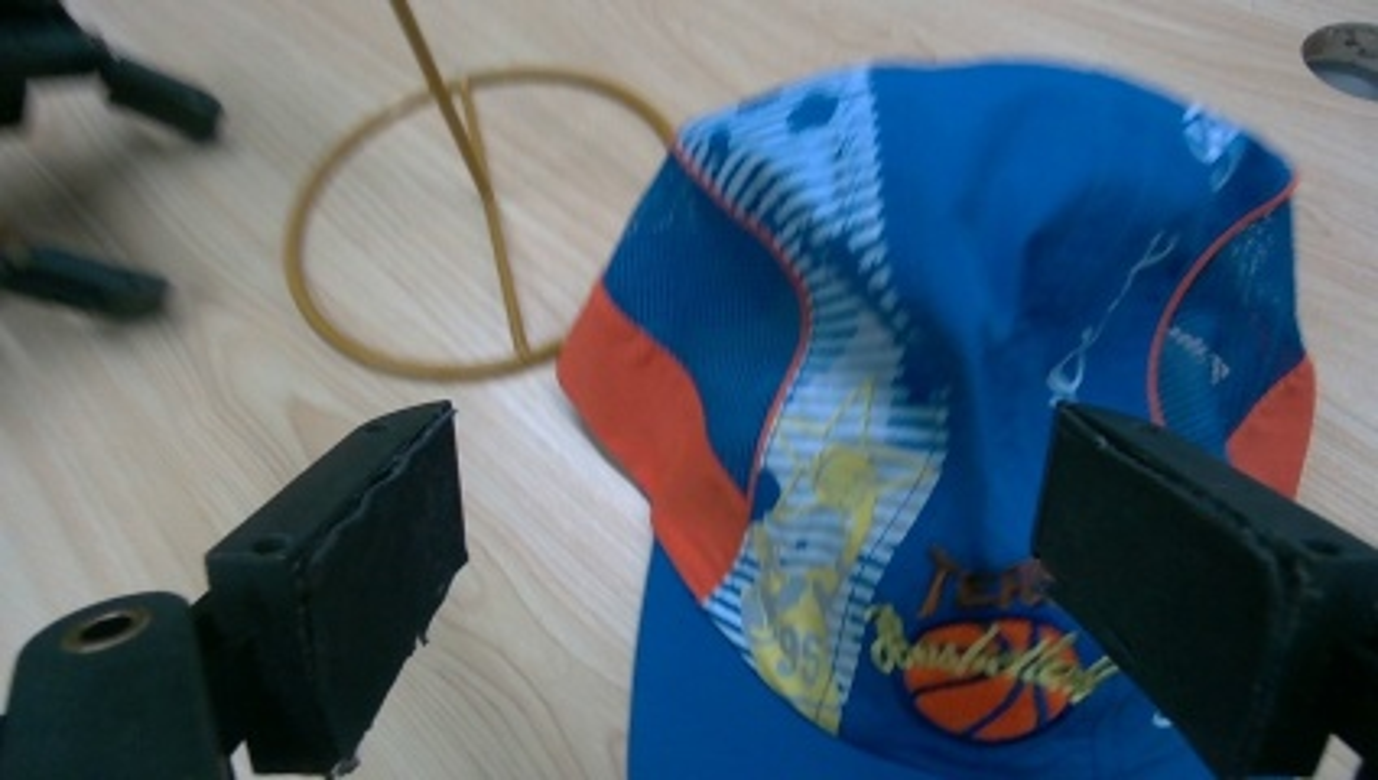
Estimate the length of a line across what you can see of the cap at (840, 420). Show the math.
Actual size ≈ 19.3 cm
Edges: (586, 420), (1308, 420)
Size in pixels = 1308 - 586 = 722 px
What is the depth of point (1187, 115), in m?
0.136
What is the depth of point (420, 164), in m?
0.294
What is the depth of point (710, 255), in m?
0.170
